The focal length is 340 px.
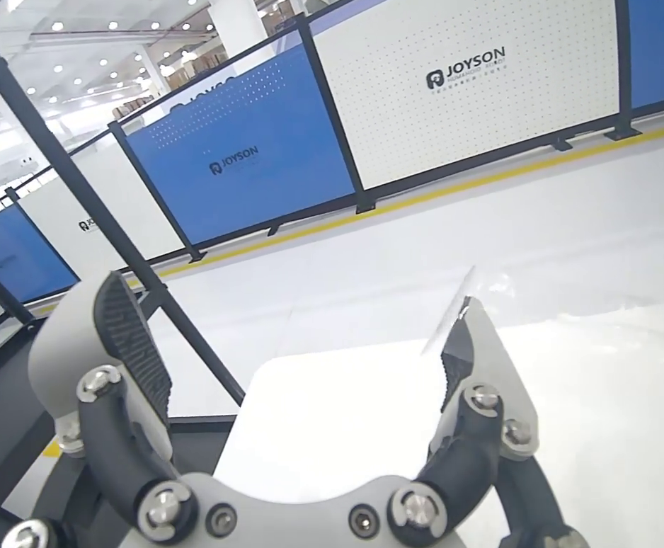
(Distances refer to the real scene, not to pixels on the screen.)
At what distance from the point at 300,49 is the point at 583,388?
2.16m

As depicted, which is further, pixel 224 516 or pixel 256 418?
pixel 256 418

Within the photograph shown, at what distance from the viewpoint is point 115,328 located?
86 mm

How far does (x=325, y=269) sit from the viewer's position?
6.315 ft

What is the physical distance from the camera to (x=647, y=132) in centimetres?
191.9

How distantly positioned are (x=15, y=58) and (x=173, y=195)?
3319mm

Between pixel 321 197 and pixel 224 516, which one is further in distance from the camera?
pixel 321 197

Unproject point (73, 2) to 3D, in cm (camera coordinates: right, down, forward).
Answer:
(-293.9, -313.2, 342.9)

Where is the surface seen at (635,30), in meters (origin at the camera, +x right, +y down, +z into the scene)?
(1.528, -1.224, 1.682)

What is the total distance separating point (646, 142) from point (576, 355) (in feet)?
7.37

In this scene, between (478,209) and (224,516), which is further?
(478,209)

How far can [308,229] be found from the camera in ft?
8.09

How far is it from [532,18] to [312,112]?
1.22 meters

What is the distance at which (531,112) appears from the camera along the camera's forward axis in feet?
6.50

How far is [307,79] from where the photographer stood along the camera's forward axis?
6.542 ft

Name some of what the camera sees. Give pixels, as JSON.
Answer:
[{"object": "clear tape", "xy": [456, 316]}]

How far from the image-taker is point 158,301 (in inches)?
19.32

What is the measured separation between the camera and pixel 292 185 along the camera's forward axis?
94.38 inches
